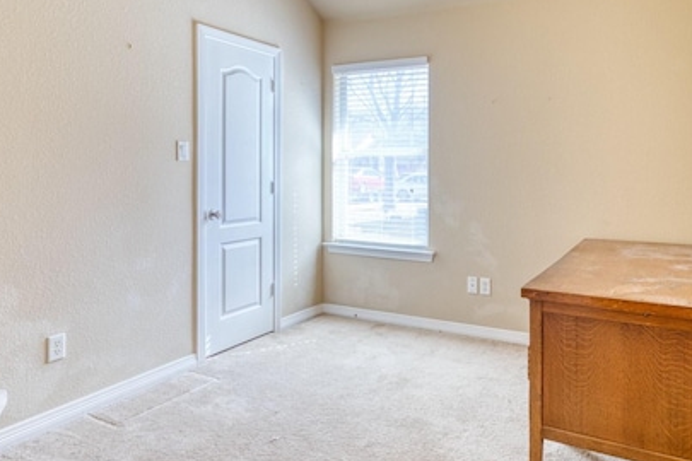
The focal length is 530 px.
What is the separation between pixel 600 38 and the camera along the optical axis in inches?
124

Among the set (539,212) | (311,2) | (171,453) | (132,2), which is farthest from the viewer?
(311,2)

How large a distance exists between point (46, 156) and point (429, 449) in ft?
7.32

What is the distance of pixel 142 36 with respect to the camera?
3002 mm

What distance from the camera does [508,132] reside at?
3.53 meters

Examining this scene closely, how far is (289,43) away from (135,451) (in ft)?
9.35

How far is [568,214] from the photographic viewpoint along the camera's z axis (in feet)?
11.0

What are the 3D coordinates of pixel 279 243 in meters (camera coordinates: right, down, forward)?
(-0.48, 0.08, 4.06)

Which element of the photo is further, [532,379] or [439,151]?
[439,151]

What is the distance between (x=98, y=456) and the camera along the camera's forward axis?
2486 millimetres

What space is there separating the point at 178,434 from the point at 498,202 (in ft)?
7.80

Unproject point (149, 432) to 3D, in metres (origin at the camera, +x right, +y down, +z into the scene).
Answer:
(-0.89, 0.93, 2.68)

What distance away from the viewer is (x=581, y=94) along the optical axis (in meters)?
3.24

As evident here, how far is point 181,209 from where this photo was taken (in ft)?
10.9

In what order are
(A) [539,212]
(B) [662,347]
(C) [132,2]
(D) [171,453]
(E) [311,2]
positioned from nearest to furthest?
(B) [662,347] → (D) [171,453] → (C) [132,2] → (A) [539,212] → (E) [311,2]

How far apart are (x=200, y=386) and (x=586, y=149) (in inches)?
109

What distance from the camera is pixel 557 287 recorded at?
6.49 ft

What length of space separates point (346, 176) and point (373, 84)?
791 mm

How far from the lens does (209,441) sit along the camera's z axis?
2.56 metres

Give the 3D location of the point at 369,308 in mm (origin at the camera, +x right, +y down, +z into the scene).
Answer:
(215, 618, 4341)

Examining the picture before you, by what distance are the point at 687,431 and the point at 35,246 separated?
9.32 ft

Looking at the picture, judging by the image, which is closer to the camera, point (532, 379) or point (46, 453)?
point (532, 379)

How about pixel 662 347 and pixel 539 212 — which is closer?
pixel 662 347
